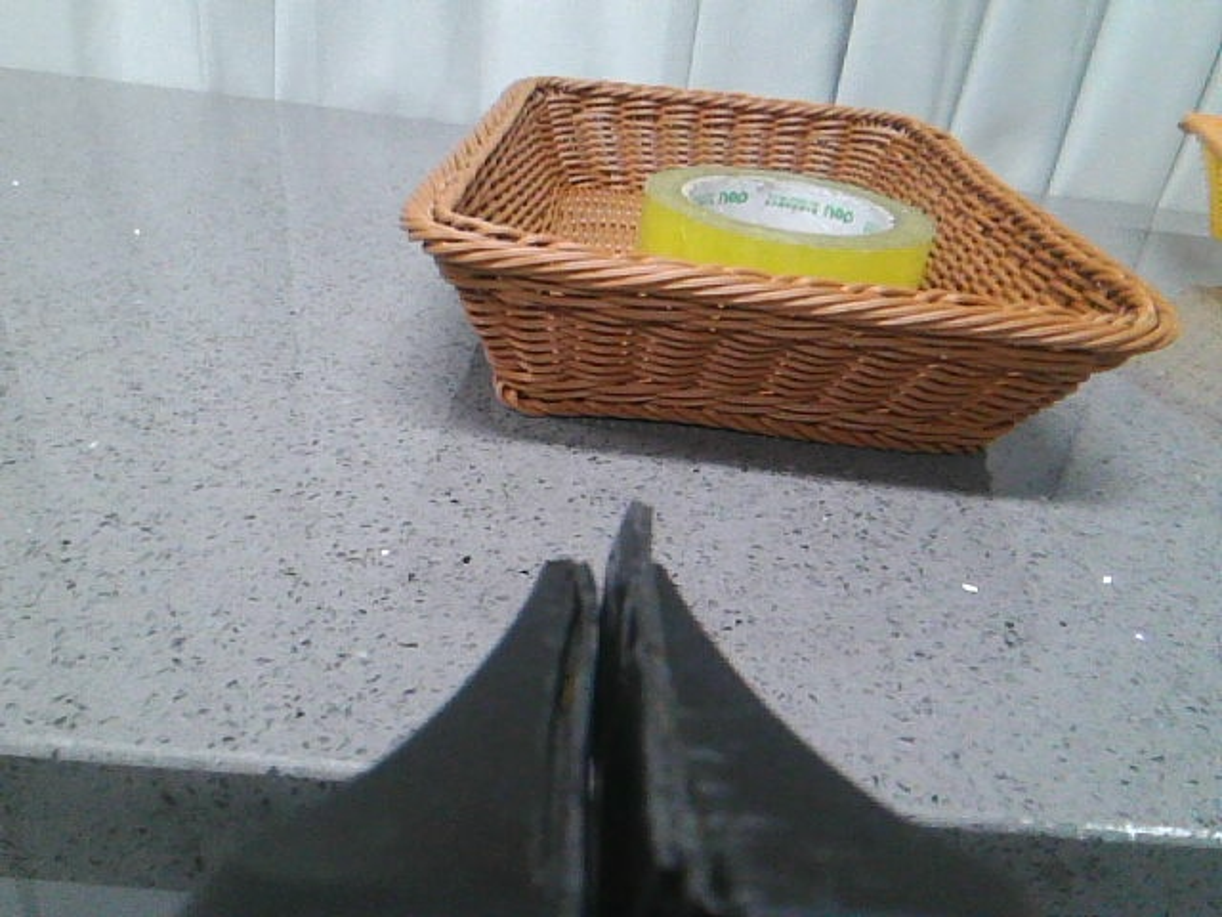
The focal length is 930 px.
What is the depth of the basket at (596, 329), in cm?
28.4
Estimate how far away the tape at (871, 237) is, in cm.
32.9
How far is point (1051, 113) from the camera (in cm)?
75.1
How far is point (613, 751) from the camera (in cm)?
9.5
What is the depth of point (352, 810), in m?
0.064
